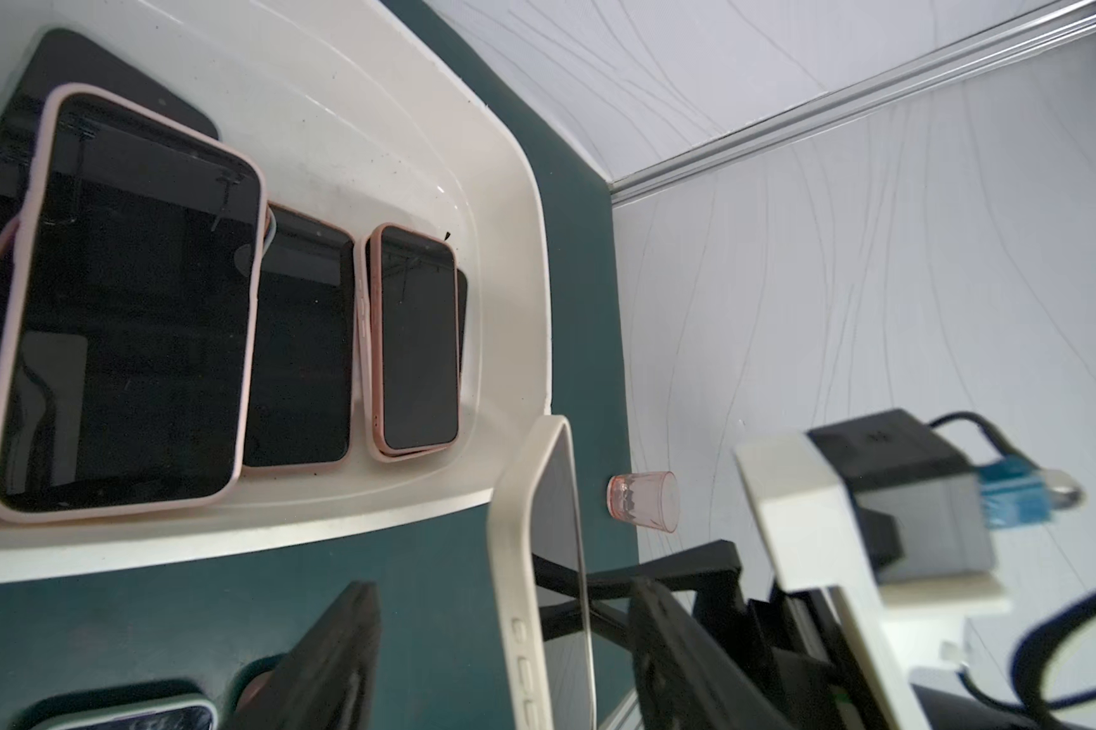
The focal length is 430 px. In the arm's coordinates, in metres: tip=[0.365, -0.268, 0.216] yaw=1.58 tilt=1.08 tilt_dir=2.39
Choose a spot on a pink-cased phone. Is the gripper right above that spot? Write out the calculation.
Pink-cased phone: at (29, 217)
Where the gripper would land: (261, 550)
Offset right in the picture ≈ -0.079 m
Offset up in the picture ≈ 0.110 m
Picture right, in the arm's axes = (cos(yaw), sin(yaw)) = (cos(1.58), sin(1.58)) = (-0.009, 1.000)
Picture up, in the arm's axes = (-sin(yaw), cos(yaw)) = (-1.000, -0.009)
Move = offset right * picture right + offset up * picture up = -0.079 * (-0.009, 1.000) + 0.110 * (-1.000, -0.009) = (-0.109, -0.080) m
Target = tip + move = (0.365, -0.268) + (-0.109, -0.080) = (0.256, -0.348) m
Distance to move = sqrt((-0.109)^2 + (-0.080)^2) = 0.135 m
Lined up (within 0.02 m)? 0.135 >= 0.02, so no
